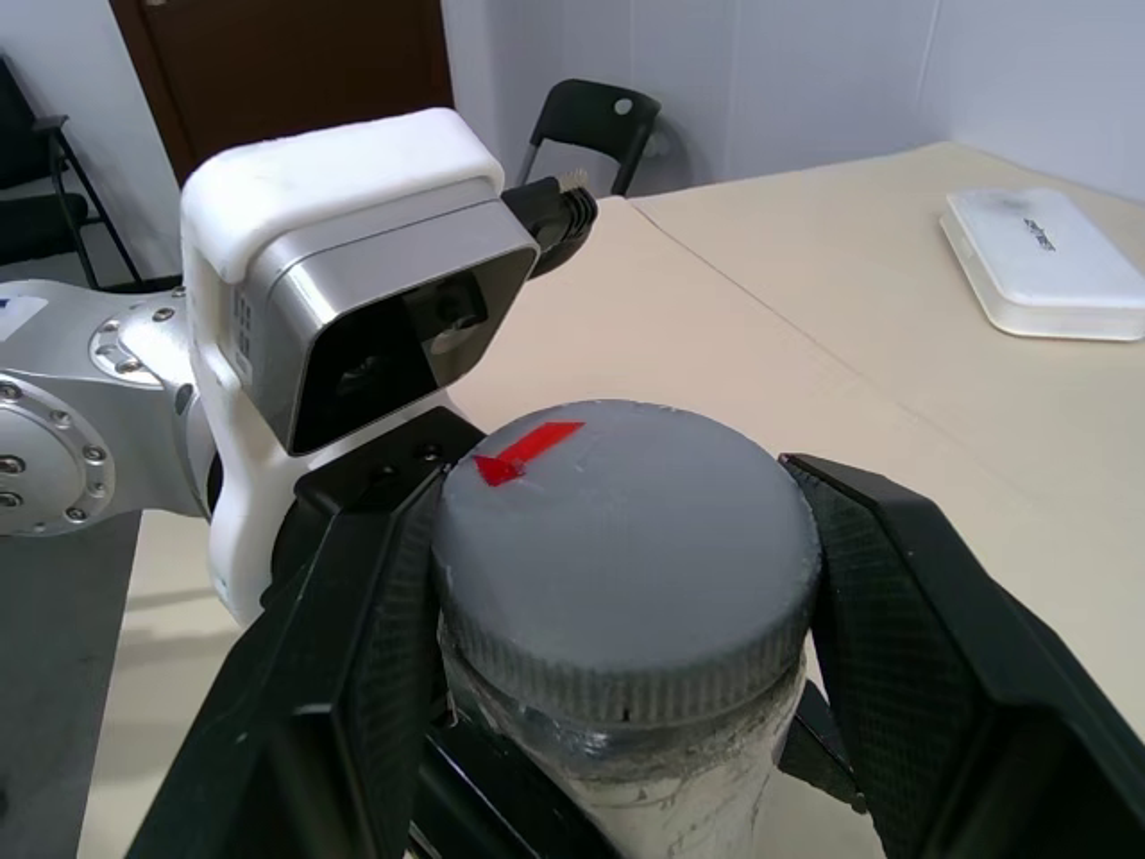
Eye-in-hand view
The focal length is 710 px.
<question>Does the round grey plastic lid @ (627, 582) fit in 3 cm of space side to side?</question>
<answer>Nope.</answer>
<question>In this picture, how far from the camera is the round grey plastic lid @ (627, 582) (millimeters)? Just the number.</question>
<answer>77</answer>
